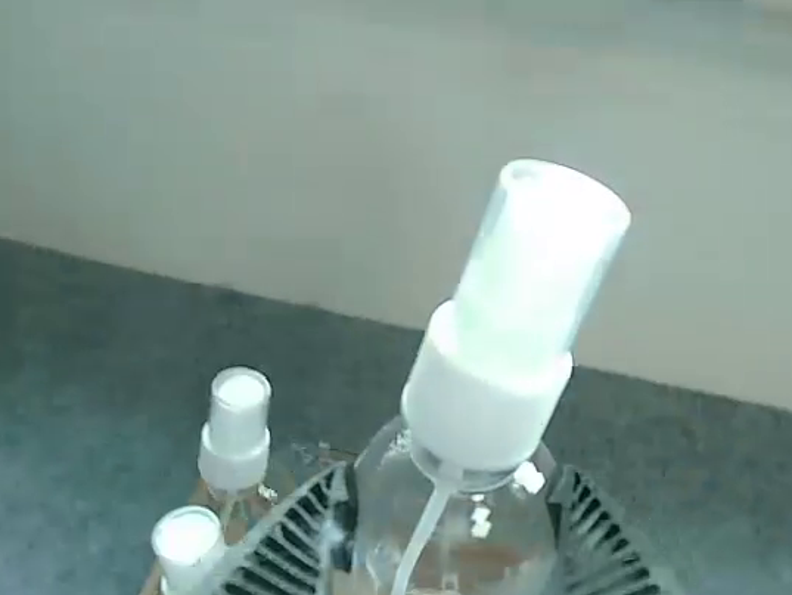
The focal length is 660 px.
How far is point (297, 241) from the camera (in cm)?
41.3
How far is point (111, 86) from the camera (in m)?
0.367
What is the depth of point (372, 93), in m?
0.334
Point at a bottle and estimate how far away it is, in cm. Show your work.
Pixel: (245, 486)
Opposite edges: (198, 464), (268, 446)
Size in pixels = √((268 - 198)² + (464 - 446)²) = 72 px
True size ≈ 2.5 cm
Distance from the camera = focal length · true size / size in pixels = 660 · 2.5 / 72 = 22.9 cm
